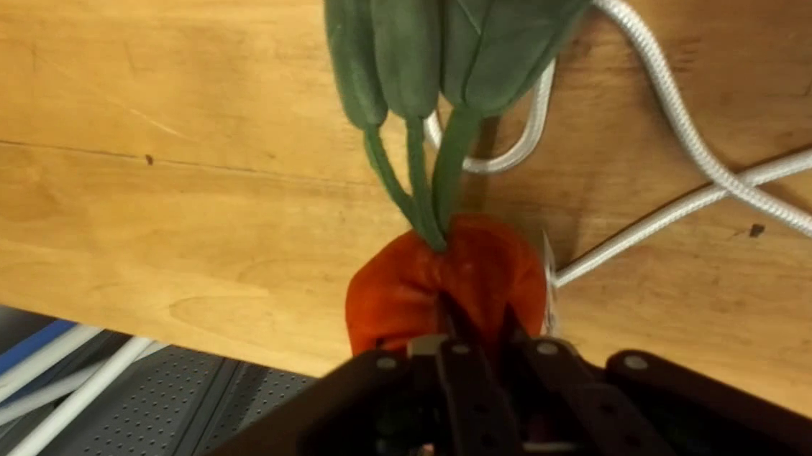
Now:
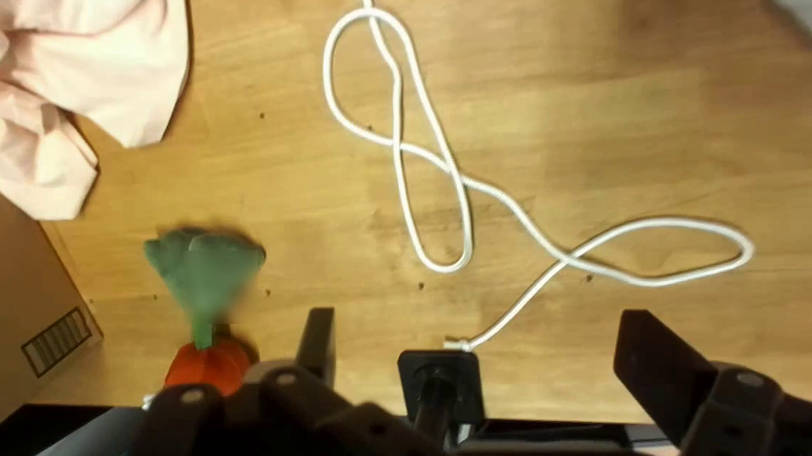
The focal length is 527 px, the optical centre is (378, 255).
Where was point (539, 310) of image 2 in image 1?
[624, 274]
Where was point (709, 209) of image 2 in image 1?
out of view
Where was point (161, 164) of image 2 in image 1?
out of view
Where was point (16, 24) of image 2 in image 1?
out of view
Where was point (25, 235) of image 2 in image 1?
out of view
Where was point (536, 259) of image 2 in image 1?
[656, 177]
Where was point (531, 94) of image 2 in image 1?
out of view
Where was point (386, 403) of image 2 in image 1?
[327, 366]
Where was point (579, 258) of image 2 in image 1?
[749, 188]
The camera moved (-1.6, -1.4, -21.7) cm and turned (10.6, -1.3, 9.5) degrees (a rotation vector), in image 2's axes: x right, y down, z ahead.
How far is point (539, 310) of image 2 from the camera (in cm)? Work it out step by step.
In image 1: (624, 274)
Lens distortion: small
Corrected for the turn = (624, 274) rotated by (-10.6, 1.3, -9.5) degrees = (651, 330)
Shift in x = 651 - 539 = 112 px
Pixels from centre = 651 - 378 = 273 px
Depth = (focal length * move right - pixels from centre * move ahead) / shift = (527 * (-1.6) - 273 * (-21.7)) / 112 = (-843.2 - (-5924.1)) / 112 = 5080.9 / 112 = 45.4 cm
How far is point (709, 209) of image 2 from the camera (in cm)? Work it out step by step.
In image 1: out of view, so can't triangulate
Depth by eye ≈ 37.9 cm
